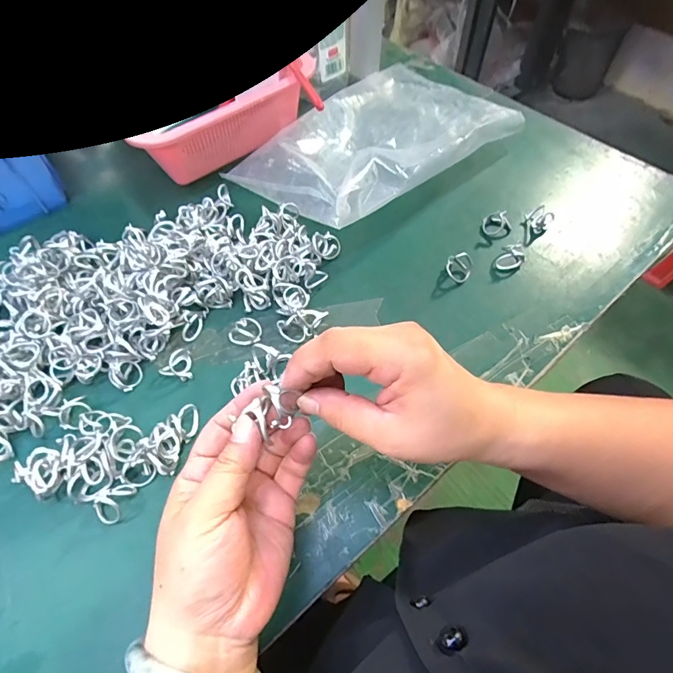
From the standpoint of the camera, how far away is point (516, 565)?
20.1cm

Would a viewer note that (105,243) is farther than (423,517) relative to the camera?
Yes

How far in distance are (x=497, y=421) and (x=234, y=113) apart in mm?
391

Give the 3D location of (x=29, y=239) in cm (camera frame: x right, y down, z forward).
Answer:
(-28.7, -9.1, 39.1)

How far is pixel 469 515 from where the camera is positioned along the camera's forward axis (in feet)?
1.080

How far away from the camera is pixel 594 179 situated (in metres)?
0.461

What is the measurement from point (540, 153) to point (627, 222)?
5.29 inches

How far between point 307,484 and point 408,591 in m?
0.101

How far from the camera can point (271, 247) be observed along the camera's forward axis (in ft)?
1.317

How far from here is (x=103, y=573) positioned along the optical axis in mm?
279

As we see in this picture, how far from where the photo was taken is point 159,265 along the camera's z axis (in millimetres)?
372

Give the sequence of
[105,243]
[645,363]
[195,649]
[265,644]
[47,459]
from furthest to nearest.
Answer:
1. [645,363]
2. [105,243]
3. [47,459]
4. [265,644]
5. [195,649]

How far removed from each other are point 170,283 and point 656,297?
1.413 m

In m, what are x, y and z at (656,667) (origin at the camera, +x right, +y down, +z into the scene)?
(0.107, 0.111, 0.140)

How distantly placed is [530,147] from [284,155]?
0.294 m

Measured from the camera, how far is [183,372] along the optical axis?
0.350 m

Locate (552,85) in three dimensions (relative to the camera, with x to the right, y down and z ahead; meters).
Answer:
(0.892, -1.036, 1.725)

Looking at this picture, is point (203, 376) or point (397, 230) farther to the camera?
point (397, 230)

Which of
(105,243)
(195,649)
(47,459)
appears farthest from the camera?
(105,243)

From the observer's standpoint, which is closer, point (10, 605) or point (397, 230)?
point (10, 605)

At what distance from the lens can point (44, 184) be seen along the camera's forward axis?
1.476 ft

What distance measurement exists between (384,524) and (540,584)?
123 millimetres

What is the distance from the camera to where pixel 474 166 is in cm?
48.4
